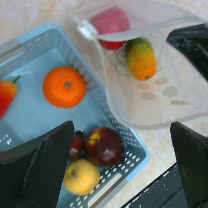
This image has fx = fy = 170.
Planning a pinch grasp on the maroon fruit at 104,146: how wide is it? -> 7.6 cm
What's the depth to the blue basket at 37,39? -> 26.7 cm
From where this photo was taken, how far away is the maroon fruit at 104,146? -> 30.3 cm
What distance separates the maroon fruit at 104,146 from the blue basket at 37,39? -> 20.9 cm
